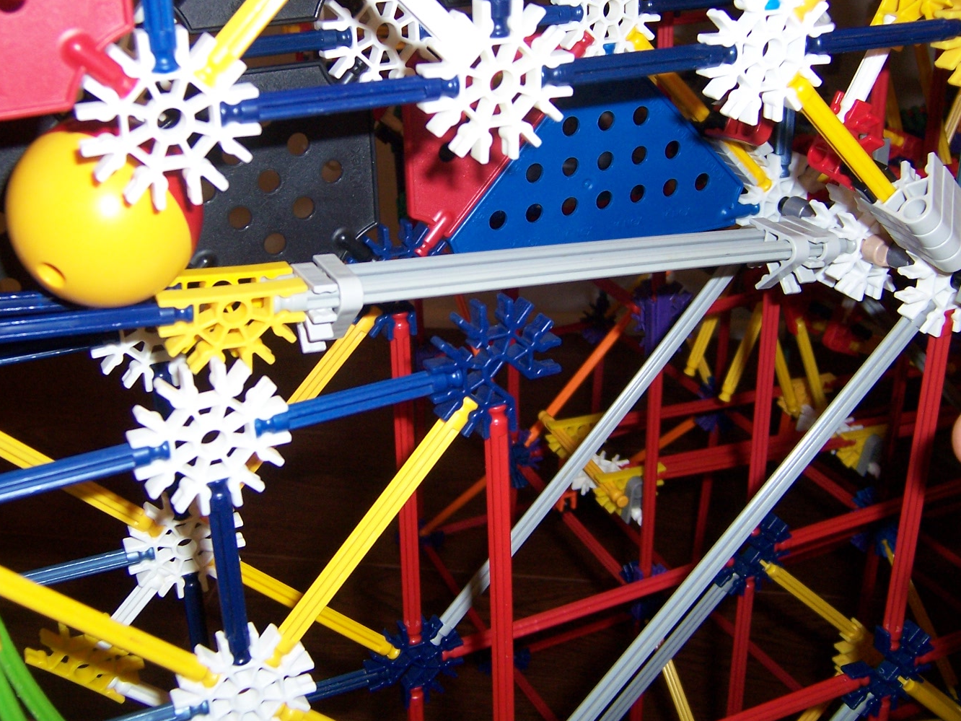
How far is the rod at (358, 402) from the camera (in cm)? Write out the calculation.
Endpoints: (255, 426), (460, 375)
Physical size ≈ 5.2 cm
Size in the image = √((460 − 255)² + (426 − 375)²) = 211 px
Focal length ≈ 1070 px
Depth = focal length × physical size ÷ size in the image = 1070 × 5.2 ÷ 211 = 26.4 cm
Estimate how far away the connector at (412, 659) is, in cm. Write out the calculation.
Endpoints: (363, 663), (461, 663)
Physical size ≈ 3.6 cm
Size in the image = 461 − 363 = 98 px
Depth = focal length × physical size ÷ size in the image = 1070 × 3.6 ÷ 98 = 39.3 cm
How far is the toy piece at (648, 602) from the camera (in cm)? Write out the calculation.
Endpoints: (636, 560), (636, 622)
Physical size ≈ 3.2 cm
Size in the image = 622 − 560 = 62 px
Depth = focal length × physical size ÷ size in the image = 1070 × 3.2 ÷ 62 = 55.2 cm
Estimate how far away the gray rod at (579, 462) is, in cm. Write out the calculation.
Endpoints: (730, 268), (440, 634)
Physical size ≈ 16.9 cm
Size in the image = √((730 − 440)² + (634 − 268)²) = 467 px
Depth = focal length × physical size ÷ size in the image = 1070 × 16.9 ÷ 467 = 38.7 cm
